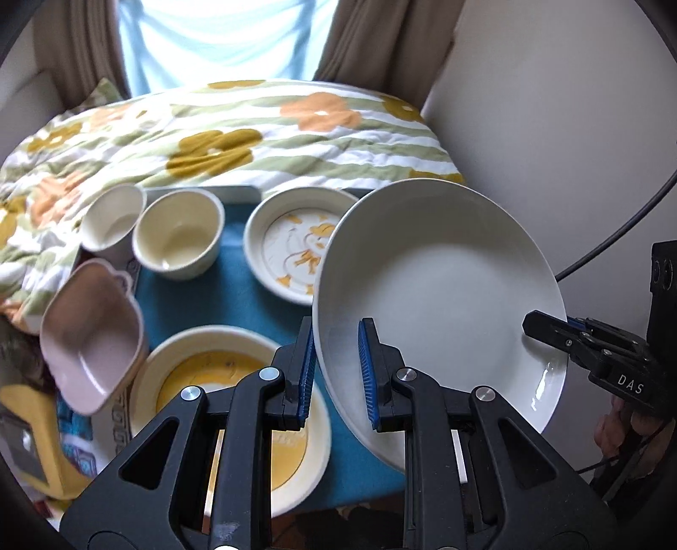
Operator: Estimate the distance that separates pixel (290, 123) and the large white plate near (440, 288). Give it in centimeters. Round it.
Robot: 92
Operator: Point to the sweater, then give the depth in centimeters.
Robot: No sweater visible.
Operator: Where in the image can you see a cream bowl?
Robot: (180, 239)
